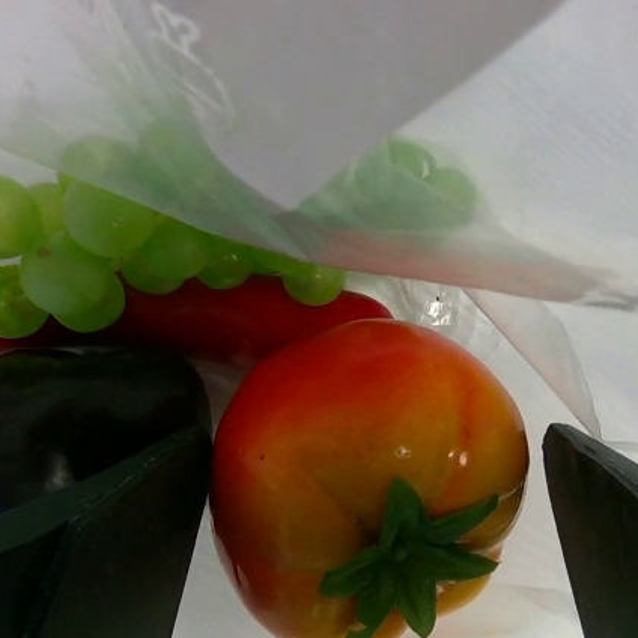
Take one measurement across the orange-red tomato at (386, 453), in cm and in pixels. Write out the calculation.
Actual span ~ 7.3 cm
Endpoints: (232, 578), (487, 372)
Apparent span = sqrt((487 - 232)**2 + (578 - 372)**2) = 328 px
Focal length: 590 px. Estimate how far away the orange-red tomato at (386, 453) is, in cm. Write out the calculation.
Distance = focal length * actual span / apparent span = 590 * 7.3 / 328 = 13.1 cm
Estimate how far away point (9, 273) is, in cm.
15.0
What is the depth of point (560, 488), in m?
0.132
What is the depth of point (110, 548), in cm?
9.3
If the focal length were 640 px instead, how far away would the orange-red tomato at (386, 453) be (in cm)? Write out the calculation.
Distance = focal length * actual span / apparent span = 640 * 7.3 / 328 = 14.2 cm
